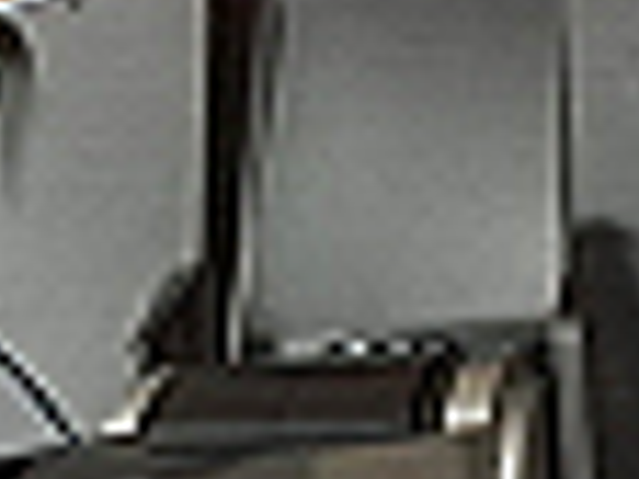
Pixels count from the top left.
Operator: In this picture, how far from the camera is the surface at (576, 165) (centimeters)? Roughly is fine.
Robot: 43cm
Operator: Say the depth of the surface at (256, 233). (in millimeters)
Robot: 540mm
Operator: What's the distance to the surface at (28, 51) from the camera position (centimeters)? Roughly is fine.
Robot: 61cm
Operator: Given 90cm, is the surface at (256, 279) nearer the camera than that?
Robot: Yes
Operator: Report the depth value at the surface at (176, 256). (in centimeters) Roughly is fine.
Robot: 52cm
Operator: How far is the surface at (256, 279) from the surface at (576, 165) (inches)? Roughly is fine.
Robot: 7in
